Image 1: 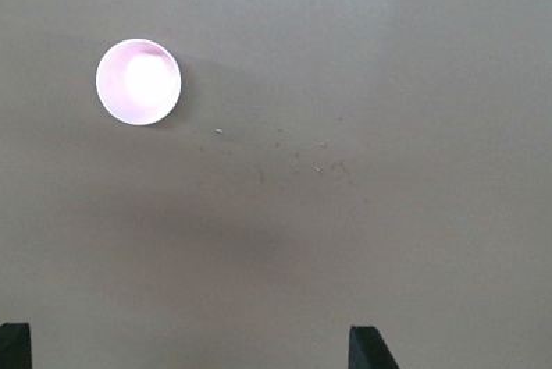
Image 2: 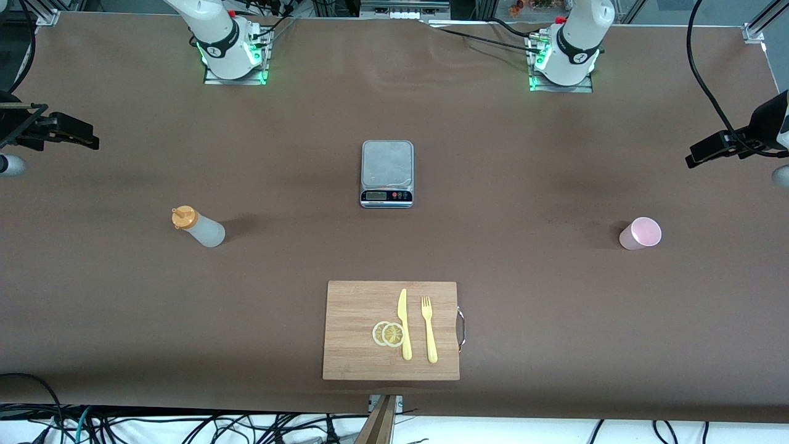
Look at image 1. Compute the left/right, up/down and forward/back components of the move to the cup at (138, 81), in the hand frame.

left: 8.2 cm, up: 8.2 cm, forward: 40.1 cm

